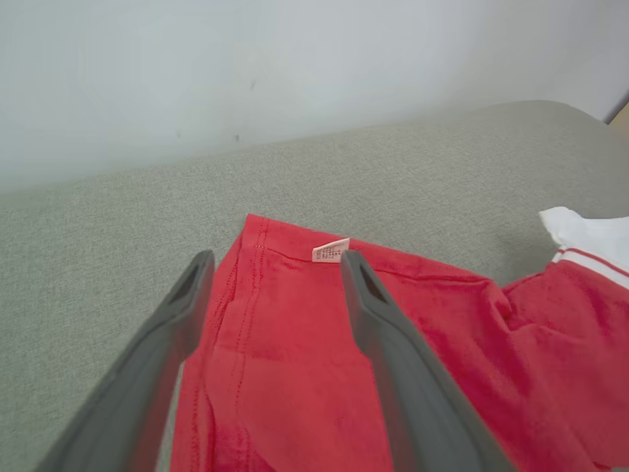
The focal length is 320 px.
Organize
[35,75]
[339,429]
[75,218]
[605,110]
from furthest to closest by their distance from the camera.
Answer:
[605,110] > [35,75] > [75,218] > [339,429]

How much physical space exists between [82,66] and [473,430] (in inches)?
18.00

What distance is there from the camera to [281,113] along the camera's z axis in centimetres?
50.7

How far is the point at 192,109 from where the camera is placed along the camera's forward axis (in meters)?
0.43

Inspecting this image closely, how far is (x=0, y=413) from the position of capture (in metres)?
0.14

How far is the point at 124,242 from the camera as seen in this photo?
0.22 metres

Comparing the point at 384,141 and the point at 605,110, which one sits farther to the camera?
the point at 605,110

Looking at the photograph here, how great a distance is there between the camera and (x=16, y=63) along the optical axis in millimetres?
292

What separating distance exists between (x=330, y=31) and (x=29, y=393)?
0.51 meters

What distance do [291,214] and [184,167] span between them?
12.8 centimetres

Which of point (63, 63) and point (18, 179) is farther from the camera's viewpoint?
point (18, 179)

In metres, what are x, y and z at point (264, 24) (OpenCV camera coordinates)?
(-0.064, -0.273, 0.397)

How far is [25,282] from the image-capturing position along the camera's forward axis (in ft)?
0.63

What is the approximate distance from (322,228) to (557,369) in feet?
0.55

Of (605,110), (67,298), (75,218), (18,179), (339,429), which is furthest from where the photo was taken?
(605,110)

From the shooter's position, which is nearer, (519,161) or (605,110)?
(519,161)

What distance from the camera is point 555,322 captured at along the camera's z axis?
208 mm

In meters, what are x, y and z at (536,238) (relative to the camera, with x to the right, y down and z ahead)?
(0.192, 0.002, 0.300)

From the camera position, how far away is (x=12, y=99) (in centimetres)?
31.2

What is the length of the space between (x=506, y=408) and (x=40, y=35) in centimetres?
50.0

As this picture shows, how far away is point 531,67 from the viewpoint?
720mm

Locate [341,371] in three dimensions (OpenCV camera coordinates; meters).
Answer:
(0.015, 0.077, 0.188)

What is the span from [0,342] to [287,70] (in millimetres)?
450
